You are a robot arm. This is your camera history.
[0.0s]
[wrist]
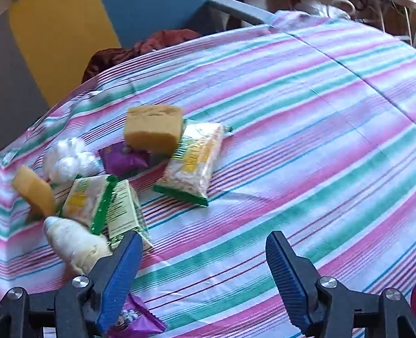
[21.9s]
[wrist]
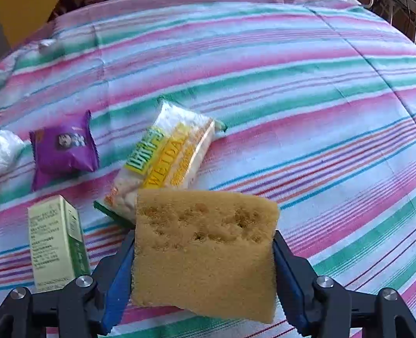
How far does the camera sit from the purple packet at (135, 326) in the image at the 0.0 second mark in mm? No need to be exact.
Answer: 141
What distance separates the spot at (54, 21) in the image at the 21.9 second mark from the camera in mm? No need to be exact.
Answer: 246
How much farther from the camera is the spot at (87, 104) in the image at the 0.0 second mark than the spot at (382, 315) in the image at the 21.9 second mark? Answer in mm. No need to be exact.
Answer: 319
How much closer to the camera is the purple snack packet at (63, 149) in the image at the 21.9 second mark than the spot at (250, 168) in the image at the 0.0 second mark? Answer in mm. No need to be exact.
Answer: 95
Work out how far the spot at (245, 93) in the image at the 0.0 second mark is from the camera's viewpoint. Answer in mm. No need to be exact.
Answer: 328
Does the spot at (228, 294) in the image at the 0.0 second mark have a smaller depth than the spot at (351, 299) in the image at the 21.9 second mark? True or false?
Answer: false
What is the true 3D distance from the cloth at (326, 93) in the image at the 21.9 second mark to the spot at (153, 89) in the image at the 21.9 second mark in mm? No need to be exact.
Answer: 173
